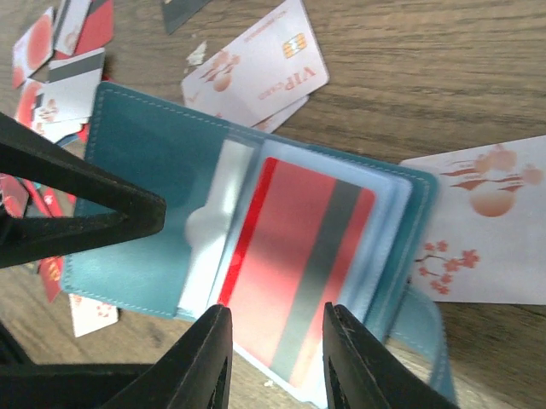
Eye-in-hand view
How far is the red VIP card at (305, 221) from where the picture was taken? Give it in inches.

Estimated at 5.2 inches.

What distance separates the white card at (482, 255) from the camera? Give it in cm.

11.4 centimeters or so.

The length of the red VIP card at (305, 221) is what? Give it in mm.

84 millimeters end to end.

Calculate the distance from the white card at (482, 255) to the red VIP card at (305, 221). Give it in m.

That's roughly 0.063 meters.

